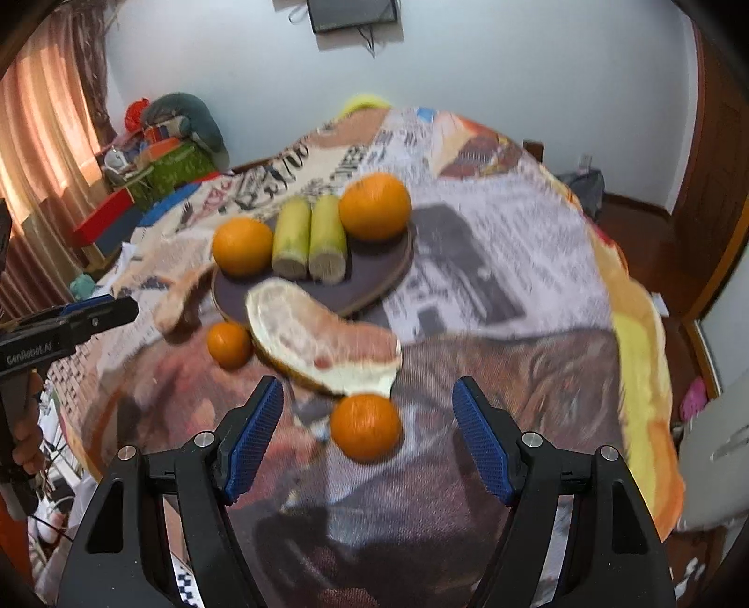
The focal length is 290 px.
distance from camera to the newspaper-print cloth at (506, 262)?
roughly 242 mm
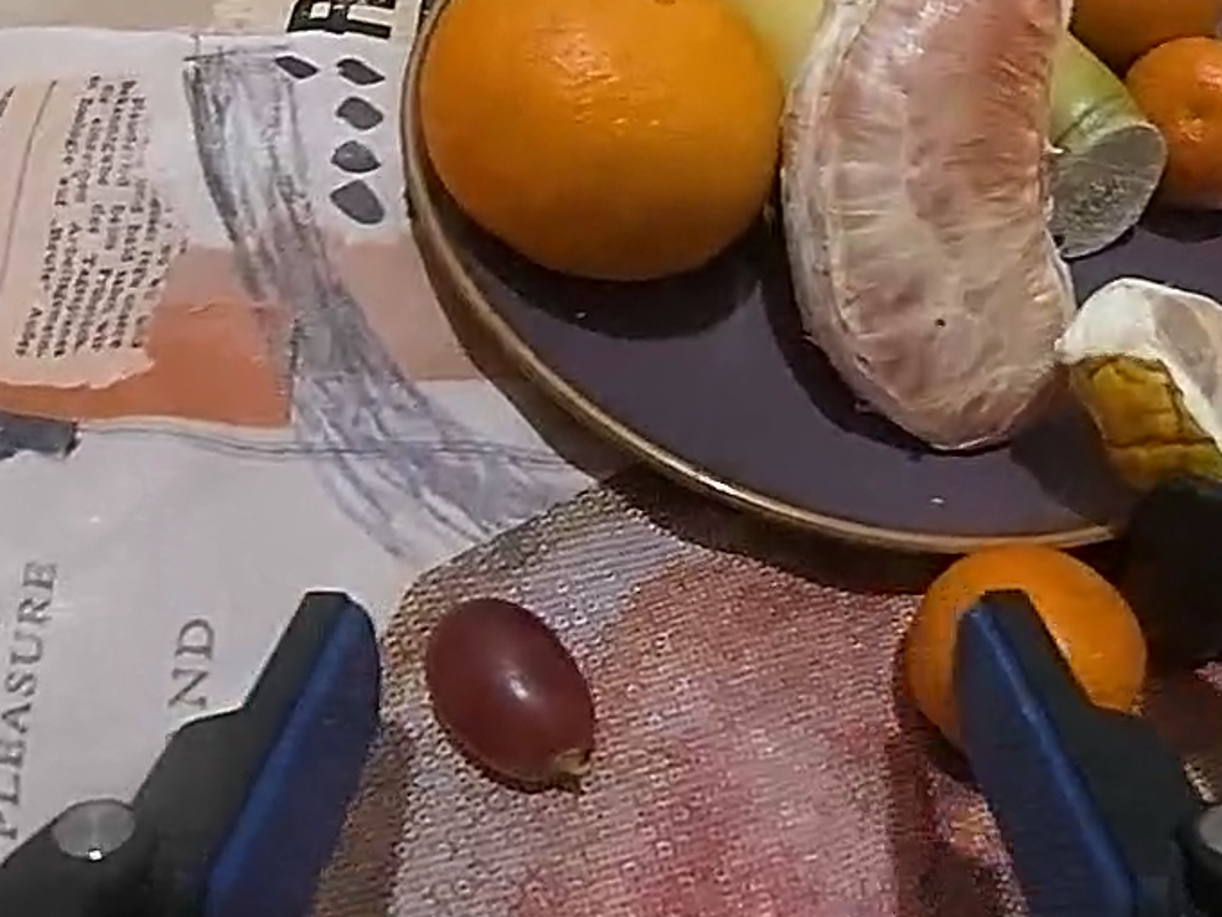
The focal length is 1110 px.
distance from camera to the small orange at (1095, 632)?
roughly 137 mm
